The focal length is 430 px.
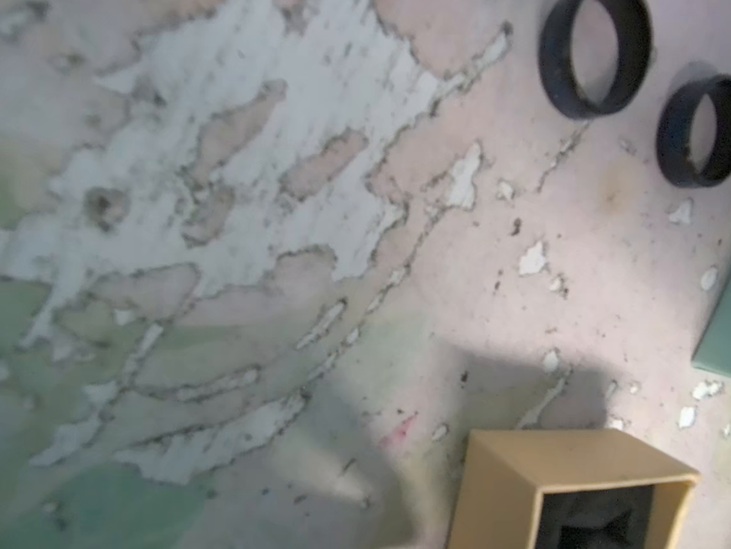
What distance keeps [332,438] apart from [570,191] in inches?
2.82

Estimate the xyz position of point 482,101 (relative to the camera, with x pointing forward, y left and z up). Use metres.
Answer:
(0.086, -0.023, 0.030)

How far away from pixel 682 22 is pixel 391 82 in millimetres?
72

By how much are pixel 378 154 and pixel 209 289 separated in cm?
3.6

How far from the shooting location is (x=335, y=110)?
7.7 centimetres

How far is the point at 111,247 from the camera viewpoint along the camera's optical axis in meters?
0.069

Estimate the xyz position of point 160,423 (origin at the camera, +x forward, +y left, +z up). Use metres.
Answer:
(0.075, 0.035, -0.024)

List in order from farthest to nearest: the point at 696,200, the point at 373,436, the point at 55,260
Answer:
the point at 696,200 → the point at 373,436 → the point at 55,260

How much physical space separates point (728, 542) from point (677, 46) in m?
0.161

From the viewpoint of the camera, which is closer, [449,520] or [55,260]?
[55,260]

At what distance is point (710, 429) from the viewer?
0.127 metres

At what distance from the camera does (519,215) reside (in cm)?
9.2

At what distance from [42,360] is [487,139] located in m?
0.084

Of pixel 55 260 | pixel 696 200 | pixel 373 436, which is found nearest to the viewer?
pixel 55 260

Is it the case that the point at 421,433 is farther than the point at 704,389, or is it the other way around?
the point at 704,389

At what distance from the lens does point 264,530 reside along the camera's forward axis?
84 millimetres

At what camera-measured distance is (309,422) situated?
0.083 m

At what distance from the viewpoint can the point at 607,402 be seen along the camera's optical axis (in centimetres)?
11.0

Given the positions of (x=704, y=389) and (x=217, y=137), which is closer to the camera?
(x=217, y=137)

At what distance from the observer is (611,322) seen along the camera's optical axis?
0.106 metres

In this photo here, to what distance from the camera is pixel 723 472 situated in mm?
134

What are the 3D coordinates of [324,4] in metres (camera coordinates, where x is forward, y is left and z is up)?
(0.074, 0.006, 0.039)

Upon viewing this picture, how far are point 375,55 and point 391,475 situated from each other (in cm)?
7.7
